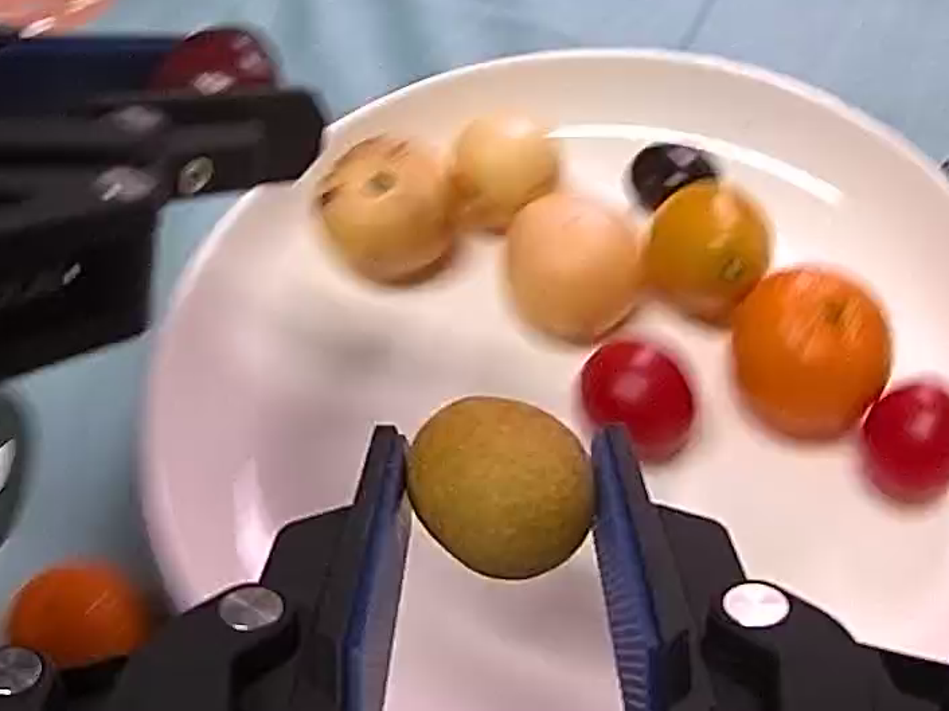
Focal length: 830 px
Could you tell me the width of the small yellow fruit at (571, 258)? Give it in mm.
=> 42 mm.
Which of the small yellow fruit at (571, 258) and the red fruit at (916, 434) is at the front, depth-wise?
=> The red fruit.
Estimate the camera's range to the white plate at (281, 362). Give it in mm.
=> 250 mm.
How distant is the red fruit at (916, 434) from the small yellow fruit at (571, 258)? Give it in mm.
=> 108 mm.
